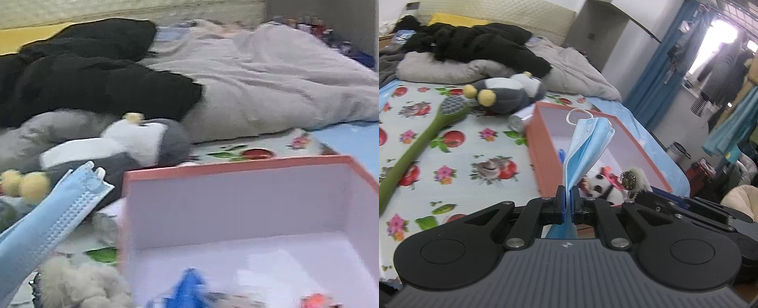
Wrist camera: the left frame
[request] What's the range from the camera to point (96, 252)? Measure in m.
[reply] 0.587
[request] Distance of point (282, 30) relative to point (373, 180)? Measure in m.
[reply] 1.093
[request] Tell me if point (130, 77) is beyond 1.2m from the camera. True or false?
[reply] False.
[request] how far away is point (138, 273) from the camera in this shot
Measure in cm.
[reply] 53.4
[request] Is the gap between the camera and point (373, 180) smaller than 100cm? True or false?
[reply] True.
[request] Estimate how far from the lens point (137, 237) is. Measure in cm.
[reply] 56.8
